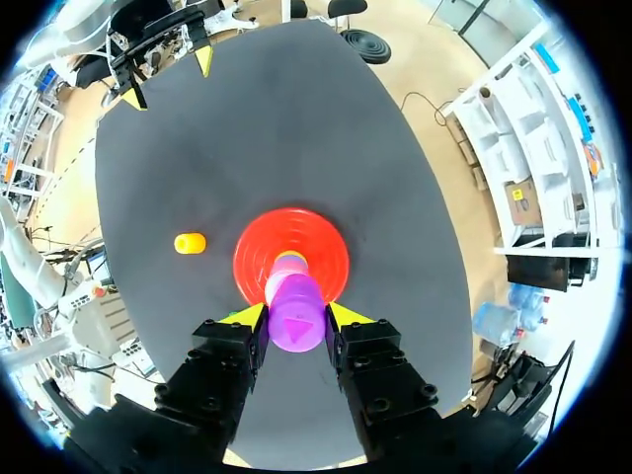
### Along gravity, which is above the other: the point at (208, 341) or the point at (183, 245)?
The point at (208, 341) is higher.

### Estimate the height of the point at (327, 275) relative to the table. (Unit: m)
Its height is 0.022 m.

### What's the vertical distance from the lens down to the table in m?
It's 0.313 m up.

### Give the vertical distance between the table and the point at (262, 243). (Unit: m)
It's 0.022 m up.

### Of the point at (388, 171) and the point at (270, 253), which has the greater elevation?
It's the point at (270, 253).

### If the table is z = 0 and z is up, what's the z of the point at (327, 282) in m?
Its height is 0.022 m.

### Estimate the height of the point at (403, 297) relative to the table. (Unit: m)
It's 0.000 m up.

